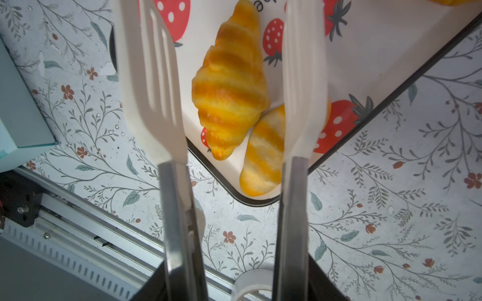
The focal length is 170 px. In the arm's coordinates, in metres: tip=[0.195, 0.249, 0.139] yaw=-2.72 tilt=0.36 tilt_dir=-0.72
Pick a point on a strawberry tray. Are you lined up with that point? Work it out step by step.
Strawberry tray: at (365, 39)
Going straight down, the gripper lands at: (250, 184)
Error right in the image ≈ 0.116 m
Error up in the image ≈ 0.142 m
Image right, in the arm's axes = (cos(yaw), sin(yaw)) = (cos(-2.72), sin(-2.72)) = (-0.912, -0.409)
Image up, in the arm's axes = (-sin(yaw), cos(yaw)) = (0.409, -0.912)
Move = error right × image right + error up × image up = 0.116 × (-0.912, -0.409) + 0.142 × (0.409, -0.912) = (-0.048, -0.177) m
Goal = tip + move = (0.195, 0.249) + (-0.048, -0.177) = (0.147, 0.072) m
Length of the move = √((-0.048)² + (-0.177)²) = 0.183 m
Lined up (within 0.02 m)? 0.183 ≥ 0.02, so no
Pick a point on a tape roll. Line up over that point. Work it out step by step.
Tape roll: at (250, 284)
Going straight down, the gripper lands at: (250, 184)
Error right in the image ≈ 0.000 m
Error up in the image ≈ -0.135 m
Image right, in the arm's axes = (cos(yaw), sin(yaw)) = (cos(-2.72), sin(-2.72)) = (-0.912, -0.409)
Image up, in the arm's axes = (-sin(yaw), cos(yaw)) = (0.409, -0.912)
Move = error right × image right + error up × image up = 0.000 × (-0.912, -0.409) + (-0.135) × (0.409, -0.912) = (-0.055, 0.123) m
Goal = tip + move = (0.195, 0.249) + (-0.055, 0.123) = (0.140, 0.372) m
Length of the move = √((-0.055)² + 0.123²) = 0.135 m
Lined up to begin with (within 0.02 m)? 0.135 ≥ 0.02, so no
